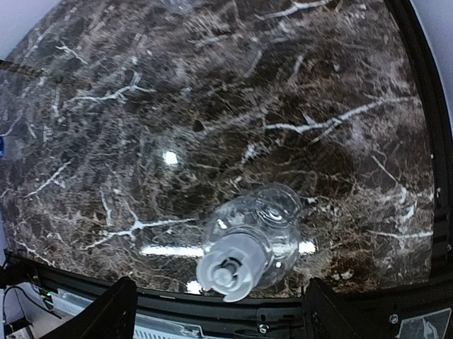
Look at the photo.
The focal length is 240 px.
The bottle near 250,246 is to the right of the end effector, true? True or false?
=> True.
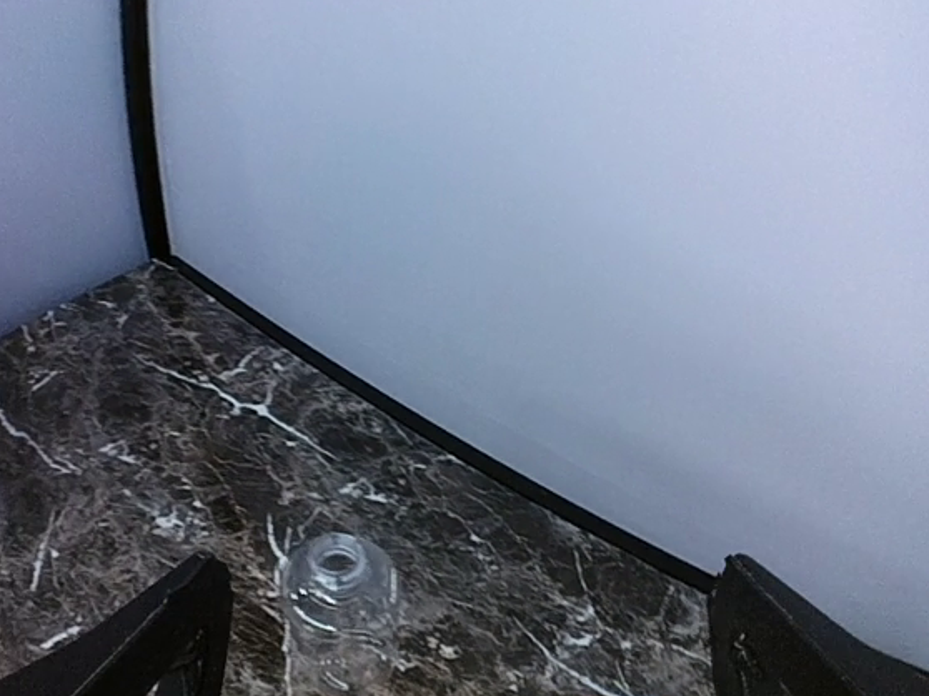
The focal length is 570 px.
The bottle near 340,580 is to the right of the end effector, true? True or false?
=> False.
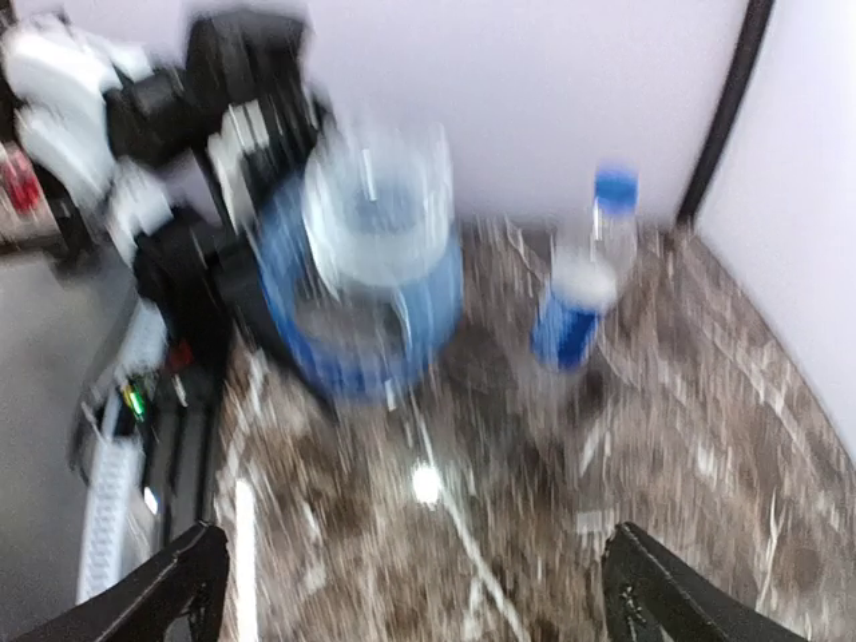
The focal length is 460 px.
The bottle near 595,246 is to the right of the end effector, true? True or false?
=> True.
